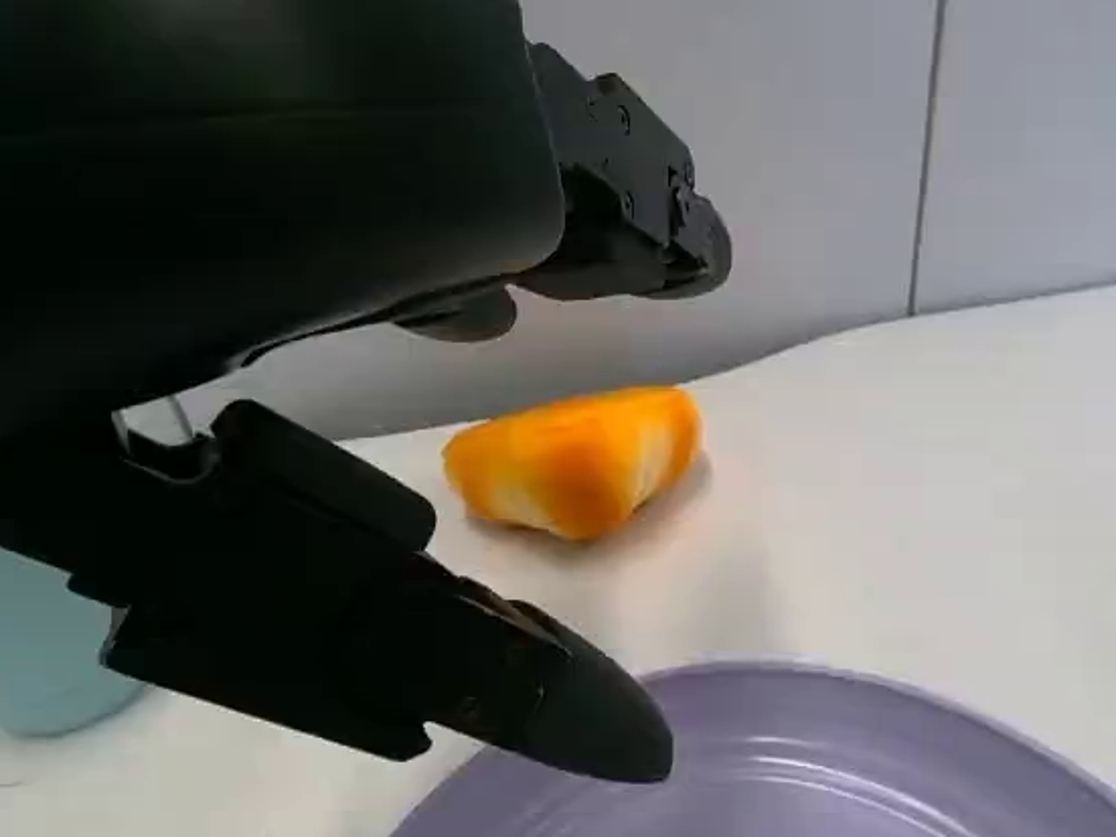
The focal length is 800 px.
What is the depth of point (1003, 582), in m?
0.266
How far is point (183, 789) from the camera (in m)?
0.254
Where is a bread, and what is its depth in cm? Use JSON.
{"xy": [576, 457], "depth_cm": 28.5}
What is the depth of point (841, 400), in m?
0.372
